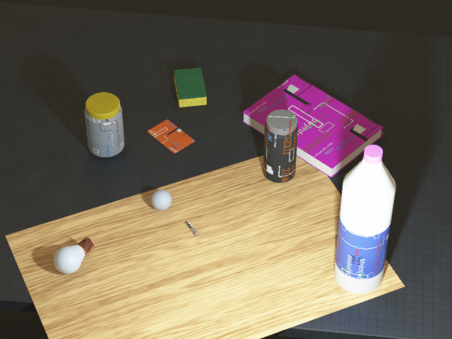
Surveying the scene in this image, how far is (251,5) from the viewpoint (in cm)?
387.3

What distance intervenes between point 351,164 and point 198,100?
1.135ft

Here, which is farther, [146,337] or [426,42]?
[426,42]

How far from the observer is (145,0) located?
3.889m

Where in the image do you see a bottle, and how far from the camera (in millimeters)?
(364, 224), 2062 millimeters

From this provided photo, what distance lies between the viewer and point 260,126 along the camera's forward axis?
2.472 meters

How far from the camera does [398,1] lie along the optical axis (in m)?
3.888

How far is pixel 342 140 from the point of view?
2.432 metres

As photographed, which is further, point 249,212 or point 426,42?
point 426,42

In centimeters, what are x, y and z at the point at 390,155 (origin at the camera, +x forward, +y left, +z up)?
(244.0, -32.6, 2.9)

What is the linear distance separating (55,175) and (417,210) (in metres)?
0.698

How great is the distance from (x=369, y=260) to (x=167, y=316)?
364mm

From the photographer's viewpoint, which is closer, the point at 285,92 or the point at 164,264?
the point at 164,264

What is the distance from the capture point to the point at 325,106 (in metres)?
2.500

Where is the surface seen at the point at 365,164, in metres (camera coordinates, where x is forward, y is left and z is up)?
(2.010, -0.227, 0.007)

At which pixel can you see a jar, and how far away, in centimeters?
(280,146), 230.6 centimeters

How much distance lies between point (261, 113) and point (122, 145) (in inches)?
11.34

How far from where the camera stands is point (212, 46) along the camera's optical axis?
267.5 centimetres

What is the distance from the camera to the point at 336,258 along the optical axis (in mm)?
2180
